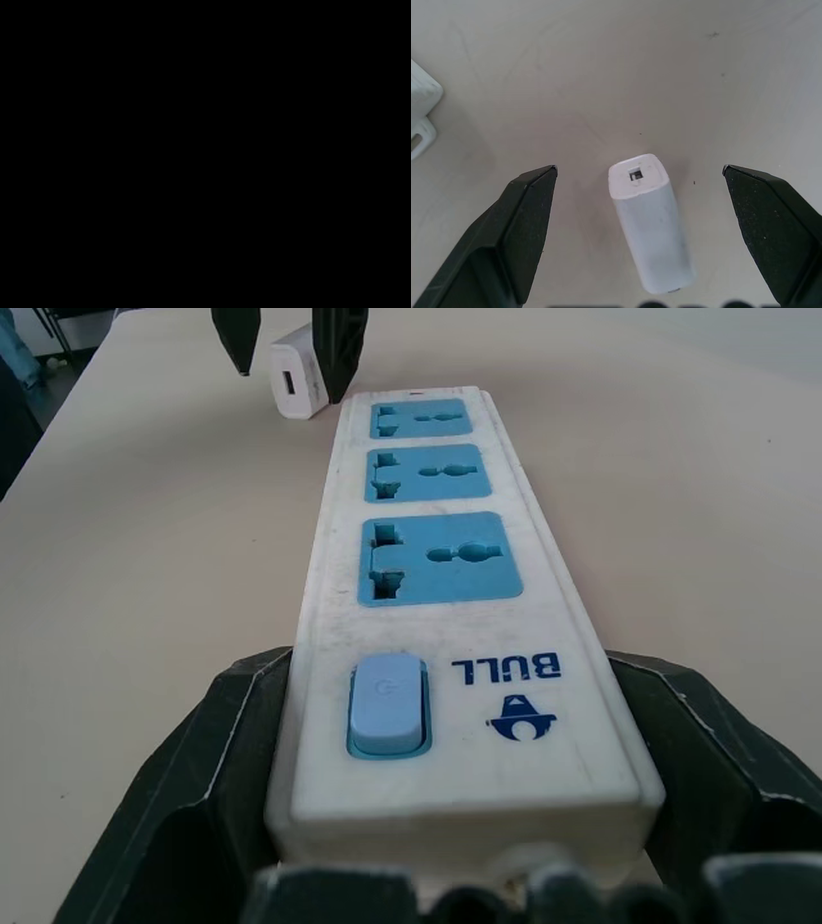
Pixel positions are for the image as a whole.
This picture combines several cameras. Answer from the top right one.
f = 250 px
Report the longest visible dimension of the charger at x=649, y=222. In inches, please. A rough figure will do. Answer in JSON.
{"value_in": 2}
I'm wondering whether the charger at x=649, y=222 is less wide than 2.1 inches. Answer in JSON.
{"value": true}
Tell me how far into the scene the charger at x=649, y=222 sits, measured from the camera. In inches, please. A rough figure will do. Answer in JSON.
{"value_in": 4}
